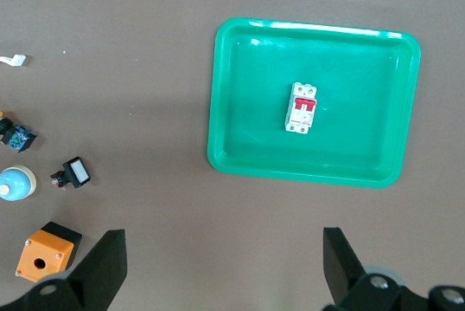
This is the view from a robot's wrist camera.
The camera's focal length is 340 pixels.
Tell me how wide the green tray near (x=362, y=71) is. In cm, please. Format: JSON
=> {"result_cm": 33.2}
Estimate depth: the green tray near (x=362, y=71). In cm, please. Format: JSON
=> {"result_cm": 56.7}
